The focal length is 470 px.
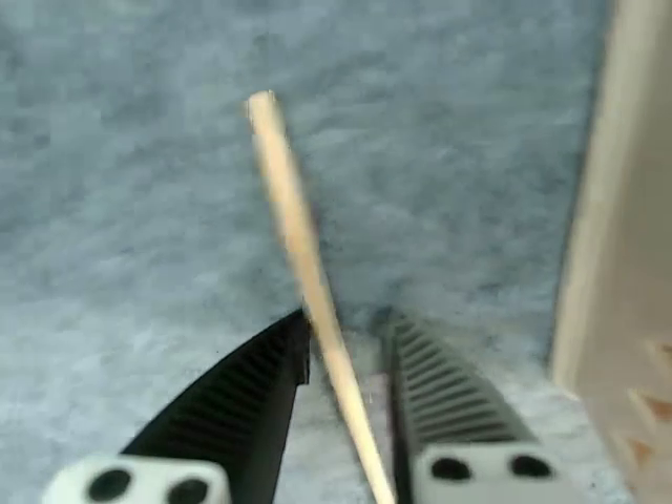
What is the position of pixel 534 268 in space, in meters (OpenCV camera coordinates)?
(0.045, 0.004, 0.108)

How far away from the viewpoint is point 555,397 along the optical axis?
14.0 cm

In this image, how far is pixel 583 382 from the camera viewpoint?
0.127 m

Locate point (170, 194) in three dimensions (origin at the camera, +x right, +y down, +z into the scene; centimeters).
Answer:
(-3.1, -1.1, 9.1)

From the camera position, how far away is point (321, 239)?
0.099 metres

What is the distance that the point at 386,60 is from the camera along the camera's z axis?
78 mm

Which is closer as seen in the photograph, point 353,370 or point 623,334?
point 623,334

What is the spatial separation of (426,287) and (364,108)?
0.150 feet

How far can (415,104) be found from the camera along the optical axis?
83 mm

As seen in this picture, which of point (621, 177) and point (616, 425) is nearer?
point (621, 177)

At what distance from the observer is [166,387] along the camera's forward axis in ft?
0.413

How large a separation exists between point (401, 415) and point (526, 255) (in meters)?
0.045

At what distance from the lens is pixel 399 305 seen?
113mm

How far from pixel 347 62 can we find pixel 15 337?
0.098 metres

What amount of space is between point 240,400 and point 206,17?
0.070 meters

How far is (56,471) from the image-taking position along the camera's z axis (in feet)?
0.487

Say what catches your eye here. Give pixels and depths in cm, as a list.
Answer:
- single wooden chopstick (285, 201): 9.2 cm

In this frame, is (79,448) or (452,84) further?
(79,448)
